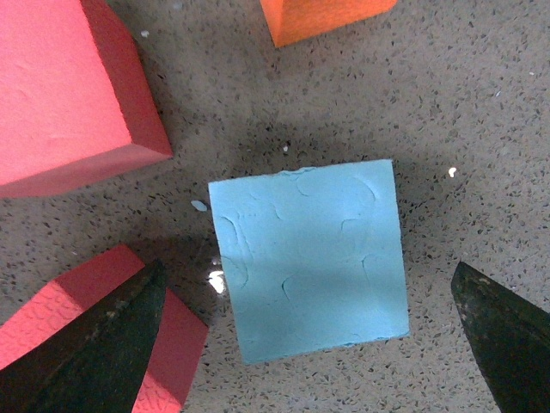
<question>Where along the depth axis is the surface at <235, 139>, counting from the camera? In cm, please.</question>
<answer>15.7 cm</answer>
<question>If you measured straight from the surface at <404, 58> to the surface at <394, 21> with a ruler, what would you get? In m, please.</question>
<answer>0.018 m</answer>
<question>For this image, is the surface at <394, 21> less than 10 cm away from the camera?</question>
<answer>no</answer>
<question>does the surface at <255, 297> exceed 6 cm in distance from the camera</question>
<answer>yes</answer>
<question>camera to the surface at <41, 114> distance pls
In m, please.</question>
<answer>0.092 m</answer>
